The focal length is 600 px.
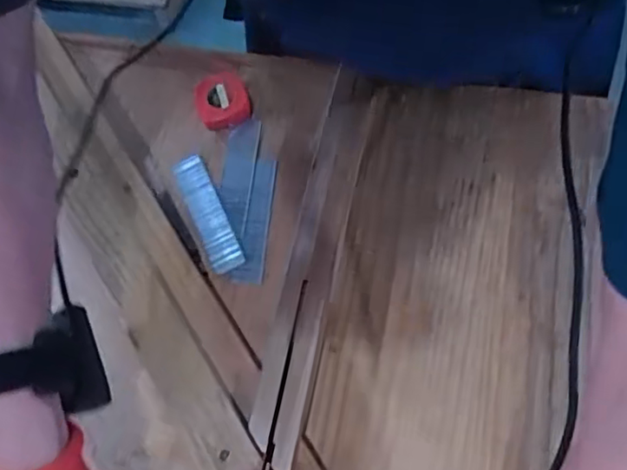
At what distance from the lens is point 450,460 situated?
43.2cm

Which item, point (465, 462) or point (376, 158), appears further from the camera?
point (376, 158)

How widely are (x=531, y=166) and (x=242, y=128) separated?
0.251 m

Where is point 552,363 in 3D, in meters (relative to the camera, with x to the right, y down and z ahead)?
(0.176, 0.095, 0.452)

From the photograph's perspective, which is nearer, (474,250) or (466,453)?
(466,453)

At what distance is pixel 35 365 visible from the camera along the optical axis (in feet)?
1.055

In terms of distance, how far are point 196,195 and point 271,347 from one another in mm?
164

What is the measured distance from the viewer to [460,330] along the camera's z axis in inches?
18.29

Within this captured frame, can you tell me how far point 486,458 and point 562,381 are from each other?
79mm

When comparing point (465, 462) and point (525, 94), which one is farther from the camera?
point (525, 94)

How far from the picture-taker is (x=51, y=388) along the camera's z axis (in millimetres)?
329

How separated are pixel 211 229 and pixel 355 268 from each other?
0.128 meters

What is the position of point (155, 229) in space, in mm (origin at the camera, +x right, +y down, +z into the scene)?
(-132, -5, 490)

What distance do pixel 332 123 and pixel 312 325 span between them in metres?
0.168

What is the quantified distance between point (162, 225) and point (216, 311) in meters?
0.091

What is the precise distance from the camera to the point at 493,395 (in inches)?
17.54

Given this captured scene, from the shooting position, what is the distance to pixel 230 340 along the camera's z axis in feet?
1.482

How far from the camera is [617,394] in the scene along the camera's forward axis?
25.0 cm

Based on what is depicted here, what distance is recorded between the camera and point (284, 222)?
1.670ft

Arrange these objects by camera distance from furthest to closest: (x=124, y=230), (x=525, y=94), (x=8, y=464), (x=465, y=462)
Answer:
(x=525, y=94)
(x=124, y=230)
(x=465, y=462)
(x=8, y=464)

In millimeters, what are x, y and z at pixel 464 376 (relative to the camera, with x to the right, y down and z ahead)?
(112, 105, 452)

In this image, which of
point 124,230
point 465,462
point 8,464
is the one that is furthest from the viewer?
point 124,230

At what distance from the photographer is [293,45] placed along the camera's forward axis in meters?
0.613
